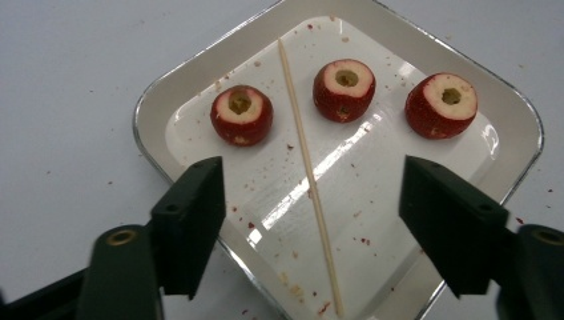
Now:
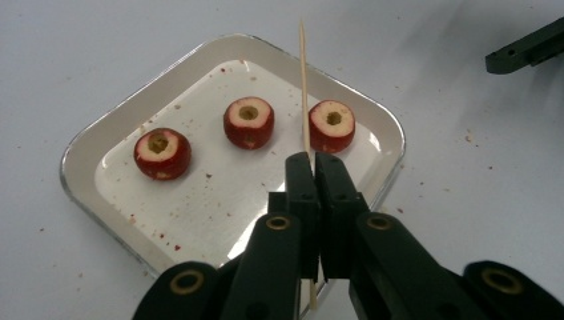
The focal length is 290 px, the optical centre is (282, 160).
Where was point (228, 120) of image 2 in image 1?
[322, 84]
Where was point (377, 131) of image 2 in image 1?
[497, 120]
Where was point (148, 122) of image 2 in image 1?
[224, 77]
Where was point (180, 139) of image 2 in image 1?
[264, 100]
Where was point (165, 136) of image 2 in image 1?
[248, 95]
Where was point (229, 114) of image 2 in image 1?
[324, 76]
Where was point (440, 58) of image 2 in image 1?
out of view
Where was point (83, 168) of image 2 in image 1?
[155, 122]
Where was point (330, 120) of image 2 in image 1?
[444, 98]
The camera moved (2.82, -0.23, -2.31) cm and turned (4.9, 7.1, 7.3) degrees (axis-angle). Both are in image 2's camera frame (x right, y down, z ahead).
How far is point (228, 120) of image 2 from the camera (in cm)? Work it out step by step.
Same point in image 1: (322, 84)
Lens distortion: small
Without the rotation = (322, 84) rotated by (-4.9, -7.1, -7.3) degrees = (277, 108)
Shift in x = 277 - 228 = 49 px
Pixels from centre = 277 - 282 = -5 px
Depth = (focal length * move right - pixels from centre * move ahead) / shift = (290 * 2.82 - (-5) * (-2.31)) / 49 = (817.8 - 11.55) / 49 = 806.25 / 49 = 16.5 cm
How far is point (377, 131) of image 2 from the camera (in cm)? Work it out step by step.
Same point in image 1: (497, 120)
Lens distortion: small
Without the rotation = (497, 120) rotated by (-4.9, -7.1, -7.3) degrees = (439, 125)
Shift in x = 439 - 377 = 62 px
Pixels from centre = 439 - 282 = 157 px
Depth = (focal length * move right - pixels from centre * move ahead) / shift = (290 * 2.82 - 157 * (-2.31)) / 62 = (817.8 - (-362.67)) / 62 = 1180.47 / 62 = 19.0 cm
